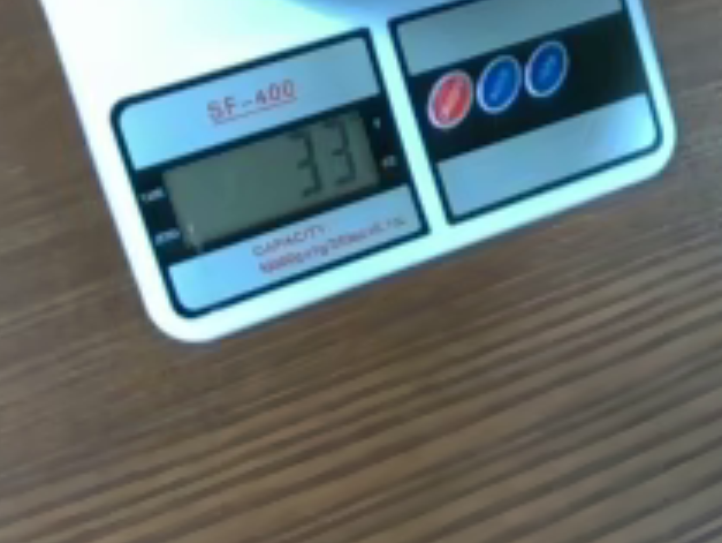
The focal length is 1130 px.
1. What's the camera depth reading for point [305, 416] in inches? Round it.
12
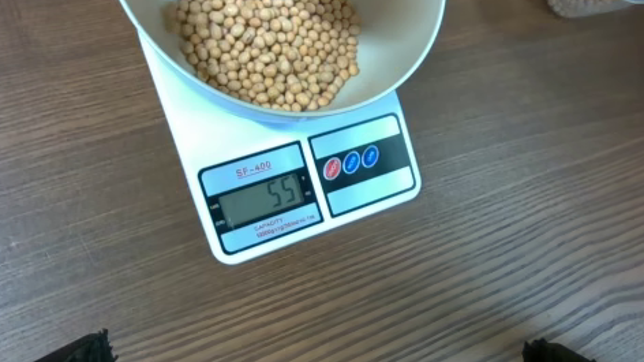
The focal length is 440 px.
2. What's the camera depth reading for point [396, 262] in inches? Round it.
13
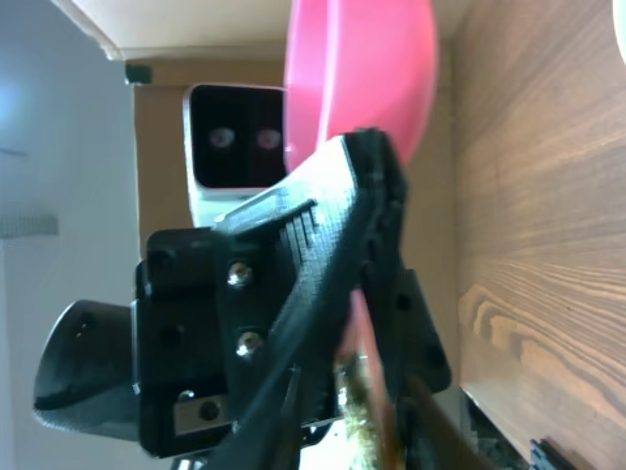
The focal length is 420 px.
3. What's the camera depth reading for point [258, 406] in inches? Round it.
3
